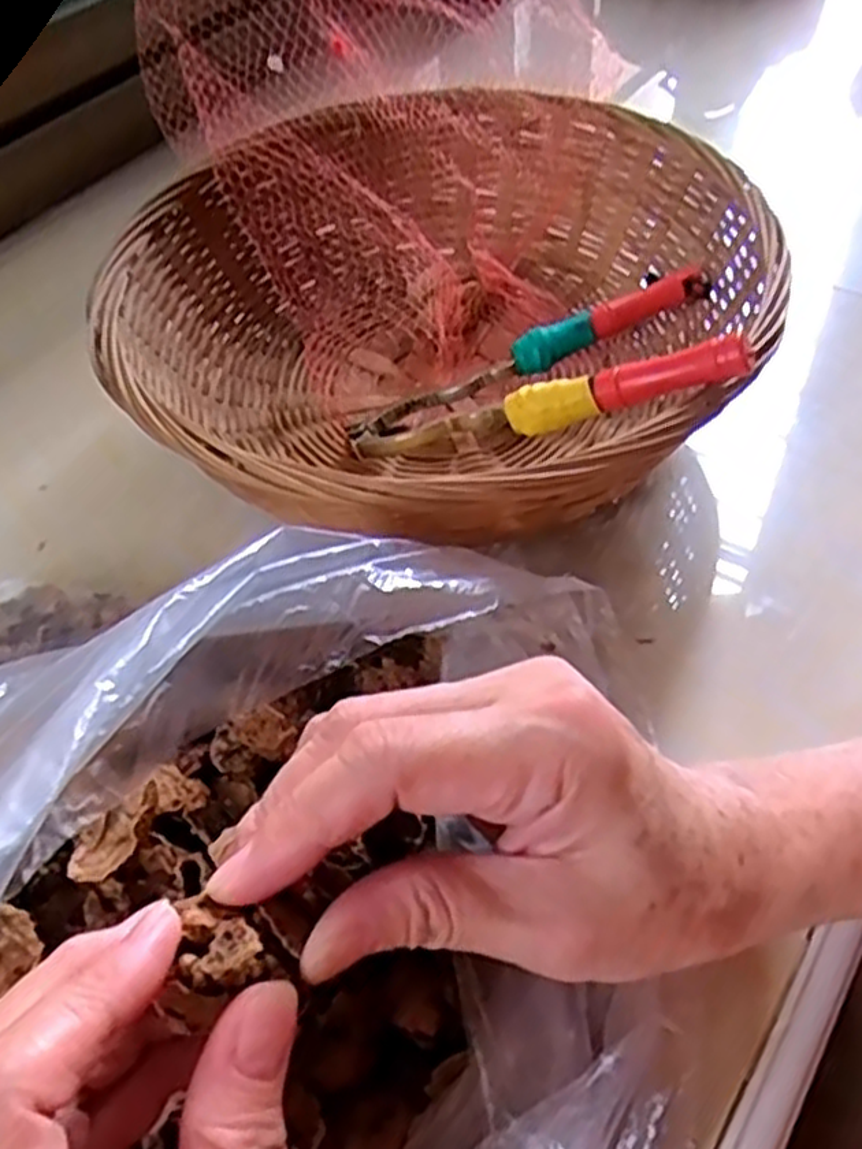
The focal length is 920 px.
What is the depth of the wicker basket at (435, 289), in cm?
38.9
